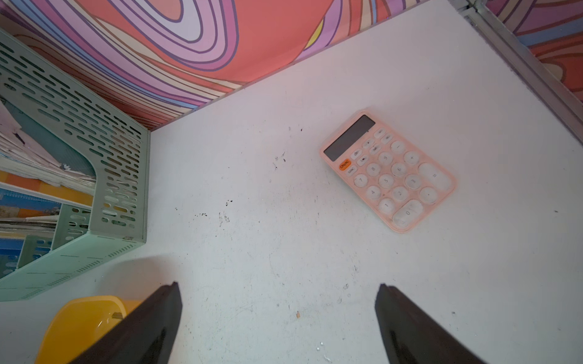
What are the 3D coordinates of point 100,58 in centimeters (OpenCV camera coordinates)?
(-35.5, -21.4, 36.3)

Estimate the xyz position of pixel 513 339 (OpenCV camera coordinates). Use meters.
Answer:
(0.190, 0.125, 0.188)

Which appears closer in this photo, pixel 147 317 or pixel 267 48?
pixel 147 317

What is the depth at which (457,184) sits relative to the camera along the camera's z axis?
243mm

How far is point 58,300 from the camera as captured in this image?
1.250 ft

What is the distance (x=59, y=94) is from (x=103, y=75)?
0.325 feet

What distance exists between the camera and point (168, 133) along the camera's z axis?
1.496ft

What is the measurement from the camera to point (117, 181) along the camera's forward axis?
35.3 cm

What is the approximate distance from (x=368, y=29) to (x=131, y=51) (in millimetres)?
431

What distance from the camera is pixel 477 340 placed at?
0.19 metres

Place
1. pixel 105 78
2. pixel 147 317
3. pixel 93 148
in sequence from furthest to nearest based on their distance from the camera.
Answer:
pixel 105 78, pixel 93 148, pixel 147 317

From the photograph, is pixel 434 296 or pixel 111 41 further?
pixel 111 41

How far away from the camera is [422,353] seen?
6.9cm

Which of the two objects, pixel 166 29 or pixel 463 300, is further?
pixel 166 29

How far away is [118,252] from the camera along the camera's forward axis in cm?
35.6

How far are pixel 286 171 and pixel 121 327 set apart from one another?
10.53 inches

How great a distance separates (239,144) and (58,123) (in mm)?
273

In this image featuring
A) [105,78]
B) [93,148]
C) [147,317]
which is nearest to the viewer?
[147,317]

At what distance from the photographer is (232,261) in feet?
0.97

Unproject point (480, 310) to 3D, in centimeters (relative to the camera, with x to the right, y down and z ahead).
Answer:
(17.3, 11.0, 20.0)

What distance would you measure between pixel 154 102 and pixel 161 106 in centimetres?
1.5

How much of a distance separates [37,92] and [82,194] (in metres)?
0.15

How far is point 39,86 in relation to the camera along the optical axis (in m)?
0.29
